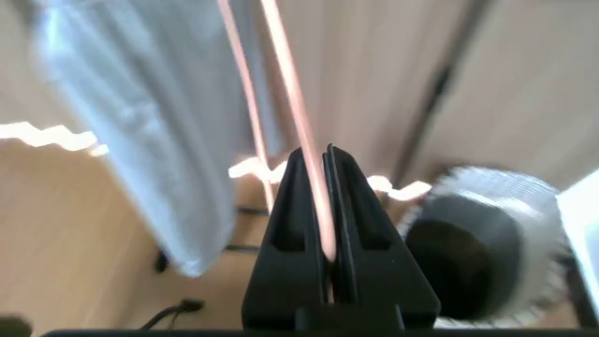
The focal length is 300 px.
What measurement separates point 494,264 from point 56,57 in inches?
45.27

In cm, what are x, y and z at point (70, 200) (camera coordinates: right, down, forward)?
(-89.8, 12.8, 118.3)

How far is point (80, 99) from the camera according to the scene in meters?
0.394

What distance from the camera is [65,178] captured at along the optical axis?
4.021 feet

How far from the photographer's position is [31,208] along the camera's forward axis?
116.3cm

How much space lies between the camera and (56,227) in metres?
1.137

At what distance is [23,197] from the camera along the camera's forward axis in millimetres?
1181

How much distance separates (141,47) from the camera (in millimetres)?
438

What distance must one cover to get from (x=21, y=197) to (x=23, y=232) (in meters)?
0.148

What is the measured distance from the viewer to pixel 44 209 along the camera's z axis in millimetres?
1165

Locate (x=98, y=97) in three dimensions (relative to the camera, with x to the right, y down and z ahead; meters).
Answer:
(-0.271, -0.095, 0.408)

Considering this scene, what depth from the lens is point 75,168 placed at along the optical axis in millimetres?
1247

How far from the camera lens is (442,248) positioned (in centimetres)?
105.9

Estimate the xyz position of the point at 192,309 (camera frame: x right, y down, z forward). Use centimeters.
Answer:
(-36.2, 47.5, 102.1)

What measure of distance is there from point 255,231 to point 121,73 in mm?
804
